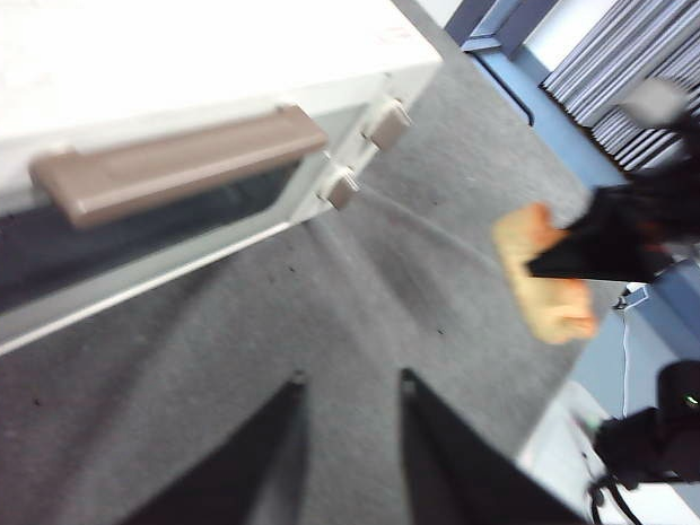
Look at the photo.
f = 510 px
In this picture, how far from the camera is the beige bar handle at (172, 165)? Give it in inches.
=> 8.0
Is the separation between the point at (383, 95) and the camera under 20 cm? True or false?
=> False.
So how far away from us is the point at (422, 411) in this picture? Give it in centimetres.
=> 9.5
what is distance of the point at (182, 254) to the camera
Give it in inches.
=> 14.1
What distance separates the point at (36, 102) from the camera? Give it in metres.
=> 0.173
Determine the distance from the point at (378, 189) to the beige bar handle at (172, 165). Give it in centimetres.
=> 40.4
